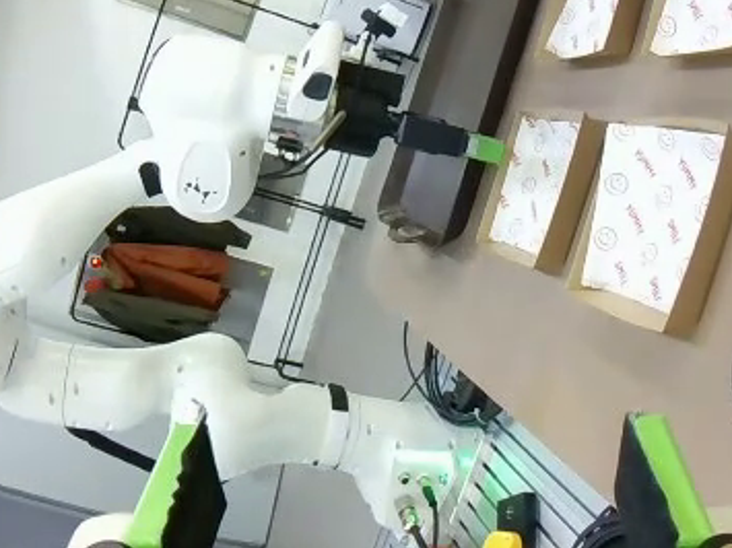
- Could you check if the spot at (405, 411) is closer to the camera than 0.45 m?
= Nope.
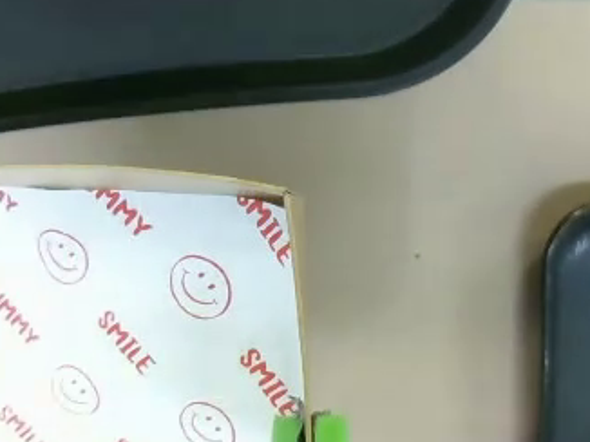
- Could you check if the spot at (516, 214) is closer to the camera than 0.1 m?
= Nope.
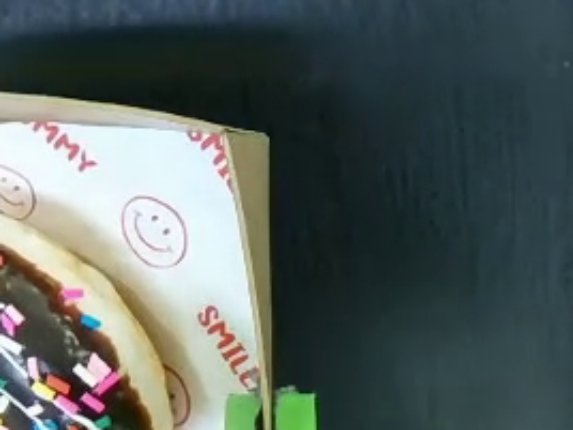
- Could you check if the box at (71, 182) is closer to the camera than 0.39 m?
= Yep.
